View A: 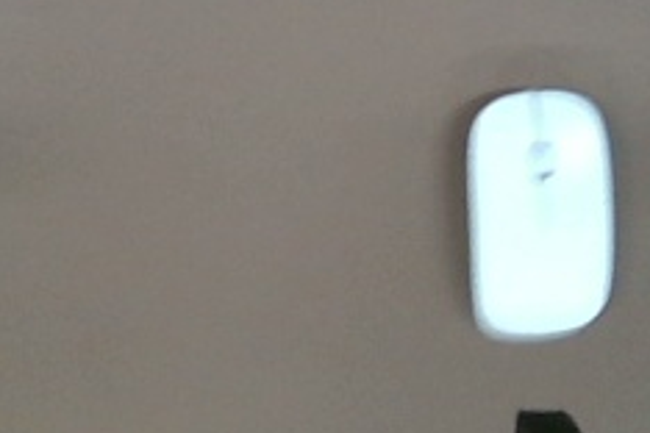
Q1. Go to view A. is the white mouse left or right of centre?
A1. right

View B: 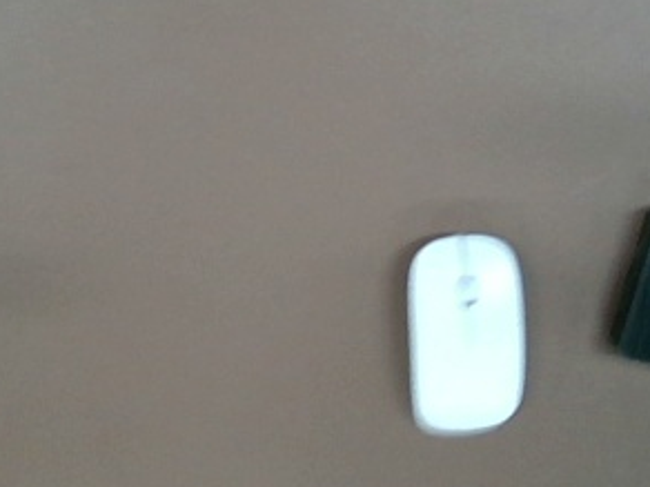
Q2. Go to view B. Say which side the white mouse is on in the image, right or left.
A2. right

